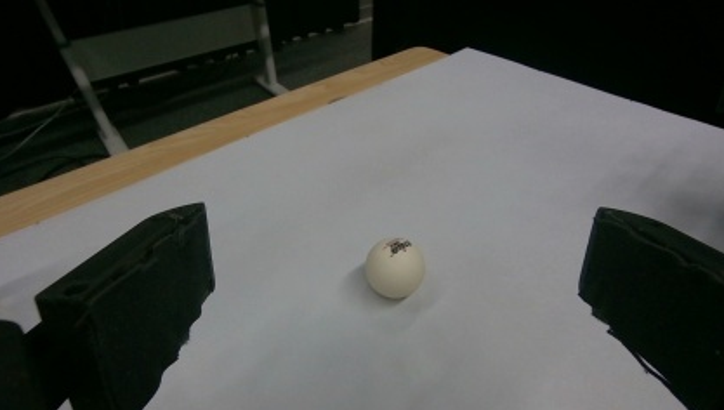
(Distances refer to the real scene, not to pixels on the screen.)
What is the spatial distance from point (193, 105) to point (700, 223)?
1.895 metres

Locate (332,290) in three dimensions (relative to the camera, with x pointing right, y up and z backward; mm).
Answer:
(-21, -60, -263)

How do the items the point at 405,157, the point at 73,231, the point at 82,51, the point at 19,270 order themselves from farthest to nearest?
the point at 82,51
the point at 405,157
the point at 73,231
the point at 19,270

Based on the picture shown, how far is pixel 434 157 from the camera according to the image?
38.4 centimetres

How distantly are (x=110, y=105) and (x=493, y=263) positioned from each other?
2.037 metres

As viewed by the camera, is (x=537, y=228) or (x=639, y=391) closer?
(x=639, y=391)

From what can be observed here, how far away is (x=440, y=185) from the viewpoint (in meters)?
0.351

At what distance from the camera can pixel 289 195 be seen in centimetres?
33.8

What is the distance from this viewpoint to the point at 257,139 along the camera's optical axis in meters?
0.404

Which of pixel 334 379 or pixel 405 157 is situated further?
pixel 405 157

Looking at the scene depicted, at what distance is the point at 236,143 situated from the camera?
39.9 cm

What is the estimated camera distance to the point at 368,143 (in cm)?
40.1

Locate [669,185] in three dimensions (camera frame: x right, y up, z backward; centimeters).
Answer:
(29.0, 1.9, -35.3)

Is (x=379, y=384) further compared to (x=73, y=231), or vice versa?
(x=73, y=231)

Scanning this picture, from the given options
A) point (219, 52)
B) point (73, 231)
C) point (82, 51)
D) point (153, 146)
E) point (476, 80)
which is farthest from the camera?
point (219, 52)

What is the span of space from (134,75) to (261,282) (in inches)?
63.24

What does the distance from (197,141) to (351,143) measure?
18.2 cm

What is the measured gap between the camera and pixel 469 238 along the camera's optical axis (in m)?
0.300

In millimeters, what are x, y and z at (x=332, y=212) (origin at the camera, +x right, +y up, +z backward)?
(-25, -7, -322)

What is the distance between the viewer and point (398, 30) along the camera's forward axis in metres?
1.217

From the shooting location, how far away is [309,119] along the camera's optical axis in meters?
0.438

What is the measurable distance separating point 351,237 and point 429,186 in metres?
0.095

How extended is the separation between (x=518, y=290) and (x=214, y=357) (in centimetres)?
20.5
